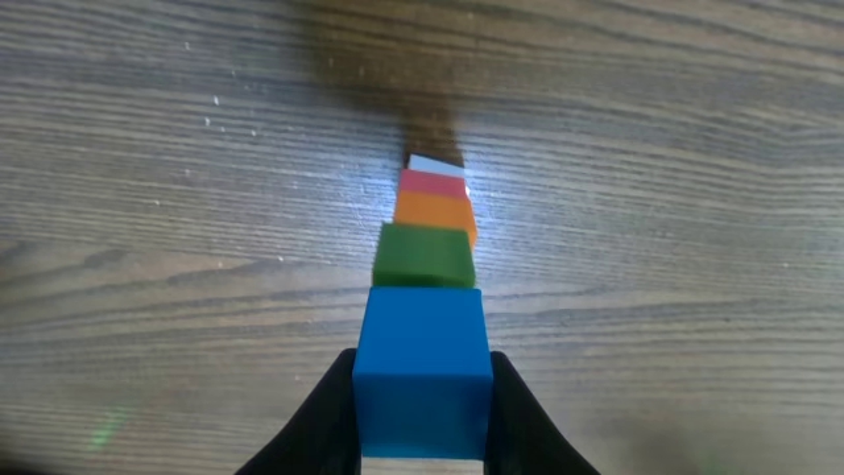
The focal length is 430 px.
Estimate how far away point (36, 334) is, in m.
0.248
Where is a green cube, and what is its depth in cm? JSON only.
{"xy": [423, 257], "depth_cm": 11.2}
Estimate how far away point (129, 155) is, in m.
0.198
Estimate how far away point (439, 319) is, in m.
0.088
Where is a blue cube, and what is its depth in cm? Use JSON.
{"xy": [423, 364], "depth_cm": 7.9}
